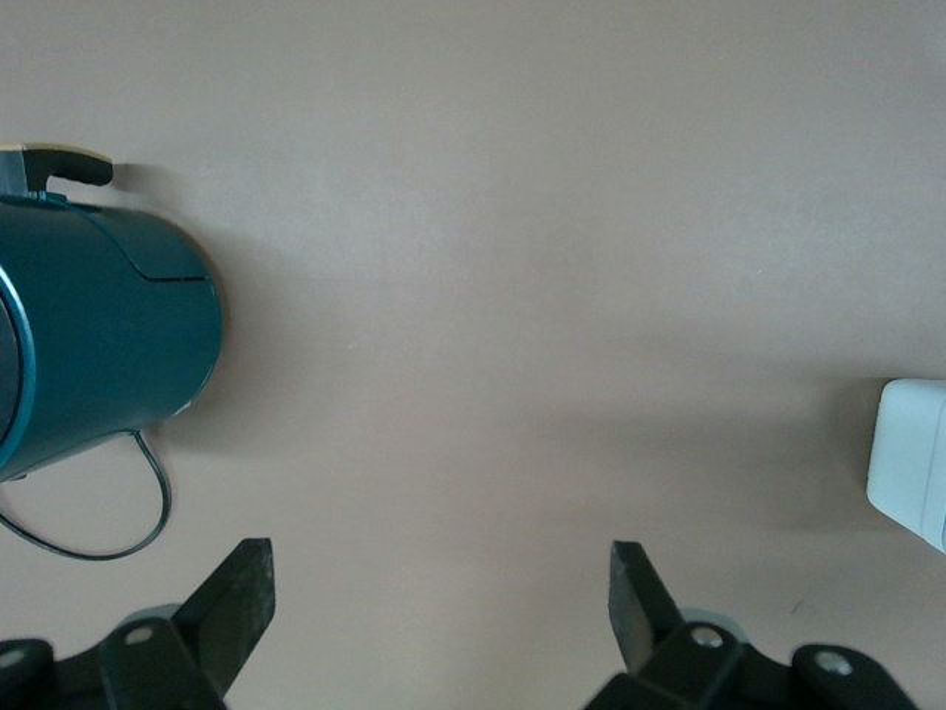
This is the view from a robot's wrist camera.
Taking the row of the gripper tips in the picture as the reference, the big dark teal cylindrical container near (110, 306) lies above it.
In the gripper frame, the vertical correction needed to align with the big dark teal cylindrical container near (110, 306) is 8.0 centimeters up.
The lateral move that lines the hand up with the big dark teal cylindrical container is 27.3 centimeters to the left.
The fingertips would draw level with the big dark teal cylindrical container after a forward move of 28.1 centimeters.
